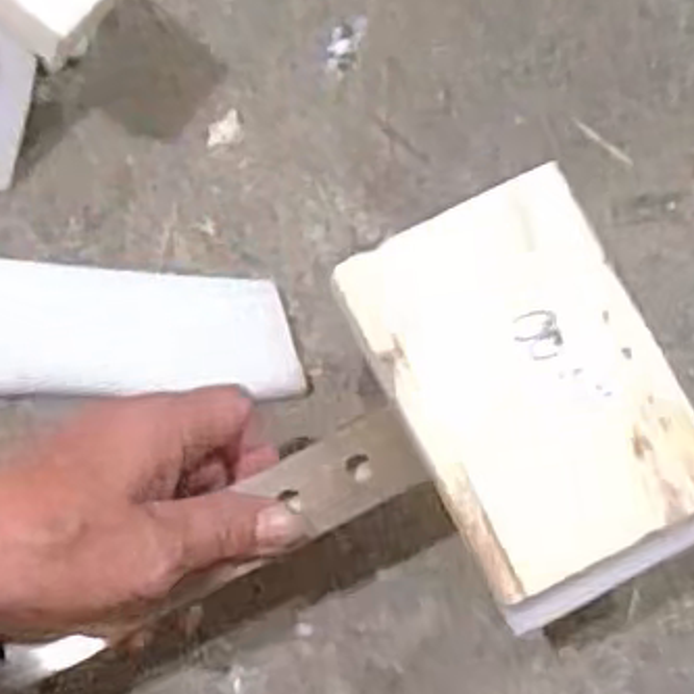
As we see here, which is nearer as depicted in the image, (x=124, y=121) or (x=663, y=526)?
(x=663, y=526)

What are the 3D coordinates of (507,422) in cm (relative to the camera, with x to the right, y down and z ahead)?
(5.6, 2.7, 41.7)

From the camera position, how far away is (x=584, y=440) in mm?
414

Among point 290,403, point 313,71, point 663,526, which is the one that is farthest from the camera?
point 313,71

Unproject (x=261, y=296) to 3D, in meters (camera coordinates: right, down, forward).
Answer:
(-0.037, -0.021, 0.518)

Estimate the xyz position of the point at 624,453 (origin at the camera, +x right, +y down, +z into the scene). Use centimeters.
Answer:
(9.7, 3.8, 41.3)

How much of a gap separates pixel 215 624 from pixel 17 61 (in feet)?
0.833

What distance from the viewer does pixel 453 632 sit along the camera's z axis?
47.1 centimetres

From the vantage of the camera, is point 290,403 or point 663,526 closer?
point 663,526

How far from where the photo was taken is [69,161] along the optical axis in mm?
552

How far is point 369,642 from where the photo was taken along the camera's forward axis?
18.50 inches

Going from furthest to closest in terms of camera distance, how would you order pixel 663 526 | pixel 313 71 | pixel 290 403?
pixel 313 71 > pixel 290 403 > pixel 663 526

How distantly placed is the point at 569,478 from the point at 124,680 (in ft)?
0.651

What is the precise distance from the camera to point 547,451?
41.4 cm

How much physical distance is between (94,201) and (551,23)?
230 mm

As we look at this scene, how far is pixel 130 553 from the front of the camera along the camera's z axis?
366 millimetres

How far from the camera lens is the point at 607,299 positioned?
0.425m

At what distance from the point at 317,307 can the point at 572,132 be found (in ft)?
0.474

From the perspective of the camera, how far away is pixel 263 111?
56.3 cm

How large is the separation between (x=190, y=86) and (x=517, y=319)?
0.727 ft

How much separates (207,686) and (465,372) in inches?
6.57

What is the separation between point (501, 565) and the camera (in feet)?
1.333

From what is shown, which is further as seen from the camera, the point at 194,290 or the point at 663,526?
the point at 194,290
